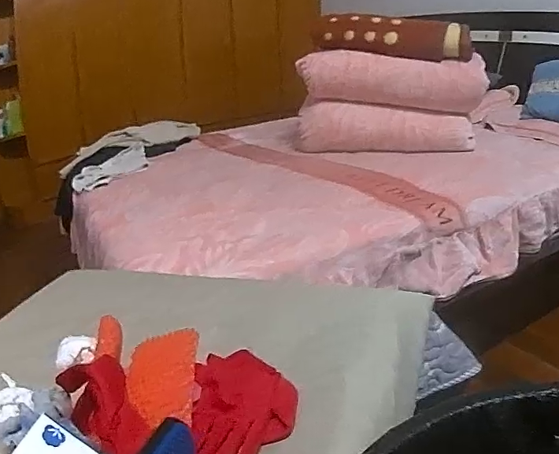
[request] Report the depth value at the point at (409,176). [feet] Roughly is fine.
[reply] Roughly 4 ft from the viewpoint.
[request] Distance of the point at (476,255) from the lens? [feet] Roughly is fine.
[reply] 4 ft.
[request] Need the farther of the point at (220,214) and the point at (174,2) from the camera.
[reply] The point at (174,2), I'd say.
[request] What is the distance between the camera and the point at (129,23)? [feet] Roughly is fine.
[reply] Around 10 ft.
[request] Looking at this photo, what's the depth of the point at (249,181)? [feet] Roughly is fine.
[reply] Looks like 4 ft.
